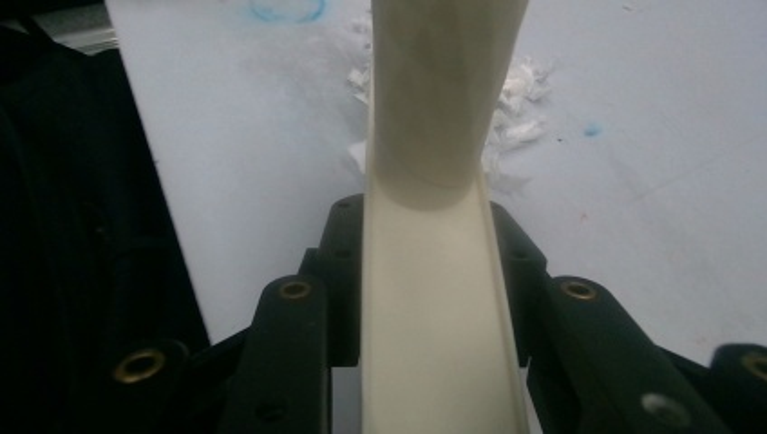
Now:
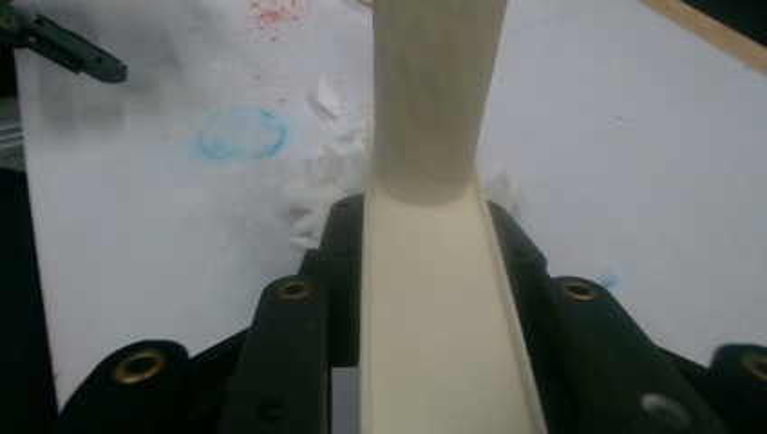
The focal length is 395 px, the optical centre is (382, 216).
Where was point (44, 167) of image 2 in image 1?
[126, 20]
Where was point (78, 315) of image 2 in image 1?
[168, 125]
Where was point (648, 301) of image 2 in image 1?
[625, 146]
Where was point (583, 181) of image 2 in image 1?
[584, 56]
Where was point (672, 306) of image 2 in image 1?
[645, 151]
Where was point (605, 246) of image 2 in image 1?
[595, 105]
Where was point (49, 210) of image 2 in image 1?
[136, 52]
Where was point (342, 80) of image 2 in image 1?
out of view
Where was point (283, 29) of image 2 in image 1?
out of view
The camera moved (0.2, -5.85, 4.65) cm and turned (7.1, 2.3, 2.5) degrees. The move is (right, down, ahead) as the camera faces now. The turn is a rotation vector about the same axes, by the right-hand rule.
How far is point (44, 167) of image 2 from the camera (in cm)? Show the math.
Match in image 1: (126, 20)
Lens distortion: small
Without the rotation = (126, 20) rotated by (-7.1, -2.3, -2.5) degrees = (109, 85)
Parallax in y = 85 - 167 = -82 px
Pixels from centre = 85 - 216 = -131 px
Depth = (focal length · move down - pixels from centre · move ahead) / parallax = (395 · (-5.85) - (-131) · 4.65) / (-82) = (-2310.75 - (-609.15)) / (-82) = -1701.6 / (-82) = 20.8 cm
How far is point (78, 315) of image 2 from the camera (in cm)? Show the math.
Match in image 1: (168, 125)
Lens distortion: small
Without the rotation = (168, 125) rotated by (-7.1, -2.3, -2.5) degrees = (149, 184)
Parallax in y = 184 - 315 = -131 px
Pixels from centre = 184 - 216 = -32 px
Depth = (focal length · move down - pixels from centre · move ahead) / parallax = (395 · (-5.85) - (-32) · 4.65) / (-131) = (-2310.75 - (-148.8)) / (-131) = -2161.95 / (-131) = 16.5 cm
